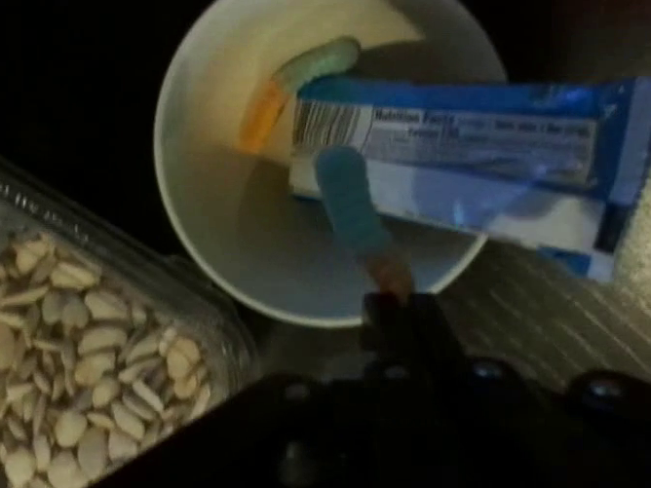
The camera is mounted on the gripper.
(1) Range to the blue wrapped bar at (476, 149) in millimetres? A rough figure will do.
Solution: 206 mm
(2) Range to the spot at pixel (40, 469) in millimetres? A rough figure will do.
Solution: 276 mm
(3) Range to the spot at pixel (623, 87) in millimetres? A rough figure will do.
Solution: 182 mm
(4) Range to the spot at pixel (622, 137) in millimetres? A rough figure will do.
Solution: 183 mm
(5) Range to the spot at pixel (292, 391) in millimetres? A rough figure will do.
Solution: 120 mm
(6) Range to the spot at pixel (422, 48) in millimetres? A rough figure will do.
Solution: 243 mm
